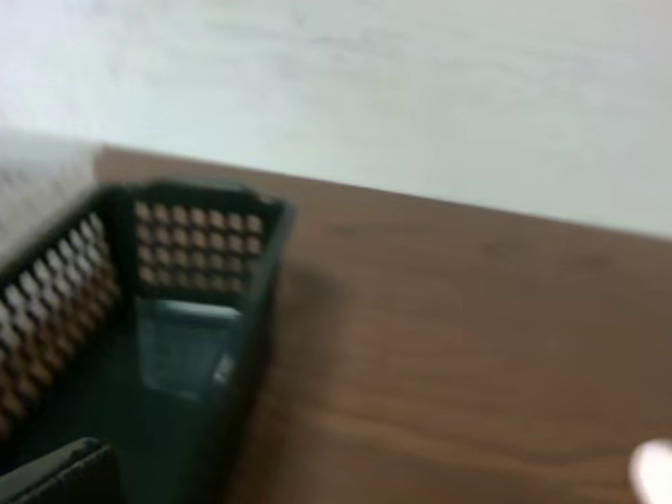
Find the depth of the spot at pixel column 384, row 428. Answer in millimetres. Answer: I'd estimate 334 mm.
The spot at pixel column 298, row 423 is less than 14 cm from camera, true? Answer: Nope
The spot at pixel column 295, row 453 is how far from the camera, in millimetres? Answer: About 317 mm from the camera.
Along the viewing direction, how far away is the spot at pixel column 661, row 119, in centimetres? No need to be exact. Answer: Approximately 53 cm.
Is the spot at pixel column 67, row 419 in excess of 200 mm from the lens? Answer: Yep
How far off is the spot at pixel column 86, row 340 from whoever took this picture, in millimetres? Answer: About 379 mm from the camera.
